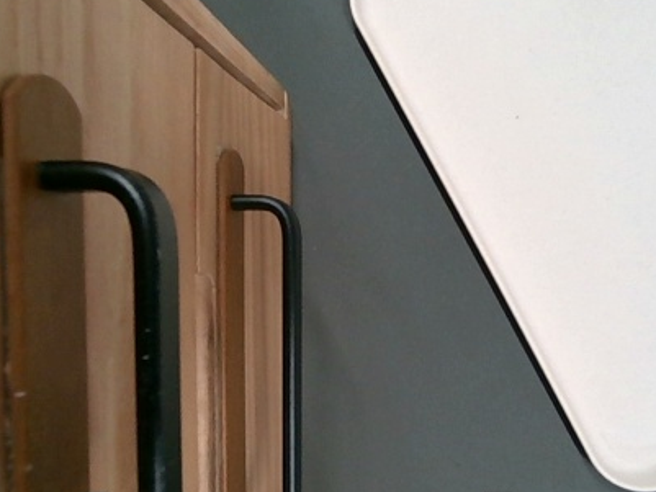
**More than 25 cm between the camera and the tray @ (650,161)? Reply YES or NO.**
YES

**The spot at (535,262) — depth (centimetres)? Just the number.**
39.5

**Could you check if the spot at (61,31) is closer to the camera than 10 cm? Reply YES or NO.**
NO

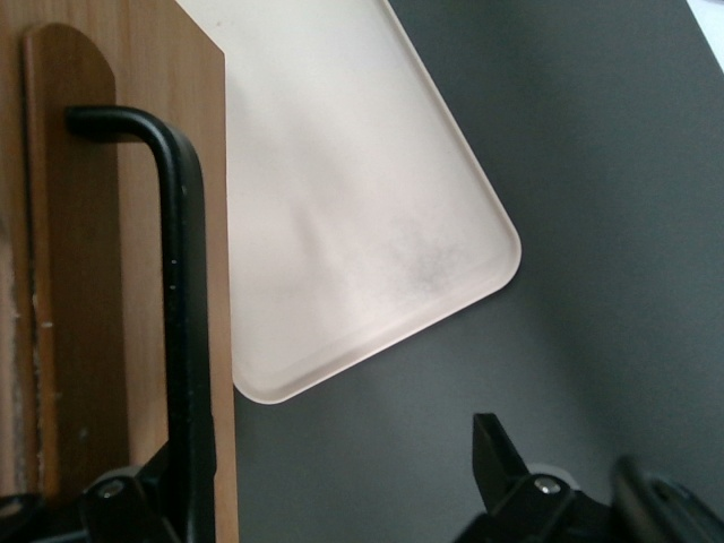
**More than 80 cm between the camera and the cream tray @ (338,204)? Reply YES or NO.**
NO

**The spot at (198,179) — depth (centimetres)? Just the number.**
11.4

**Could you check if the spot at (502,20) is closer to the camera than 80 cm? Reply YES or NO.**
YES

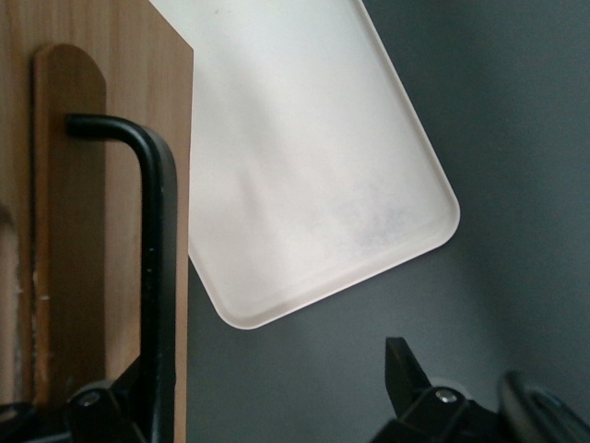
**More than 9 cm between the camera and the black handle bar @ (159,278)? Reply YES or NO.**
YES

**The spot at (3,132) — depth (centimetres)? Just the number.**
9.6

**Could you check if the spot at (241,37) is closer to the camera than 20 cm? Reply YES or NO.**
NO

